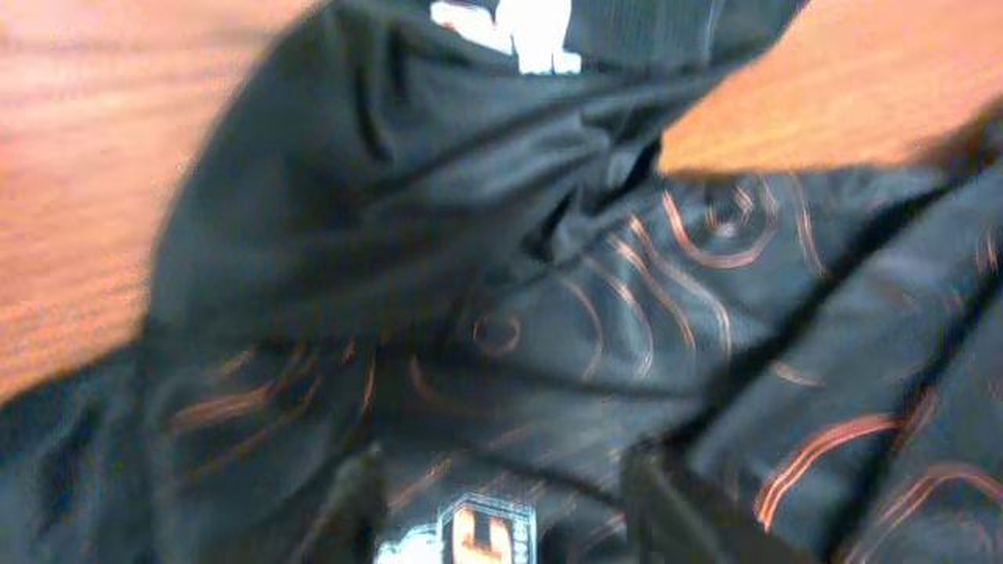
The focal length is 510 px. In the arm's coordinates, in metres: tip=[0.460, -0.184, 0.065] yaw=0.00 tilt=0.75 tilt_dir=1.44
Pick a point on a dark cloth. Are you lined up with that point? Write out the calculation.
Dark cloth: pixel (475, 312)
Spot straight below the gripper: (475, 450)
Offset right in the picture ~ -0.001 m
Offset up in the picture ~ 0.044 m
Picture right, in the arm's axes = (cos(yaw), sin(yaw)) = (cos(0.00), sin(0.00)) = (1.000, 0.000)
Picture up, in the arm's axes = (-sin(yaw), cos(yaw)) = (0.000, 1.000)
Move = offset right * picture right + offset up * picture up = -0.001 * (1.000, 0.000) + 0.044 * (0.000, 1.000) = (-0.001, 0.044) m
Goal = tip + move = (0.460, -0.184) + (-0.001, 0.044) = (0.459, -0.140) m
Length of the move = sqrt((-0.001)**2 + 0.044**2) = 0.044 m
Lined up (within 0.02 m)? 0.044 >= 0.02, so no
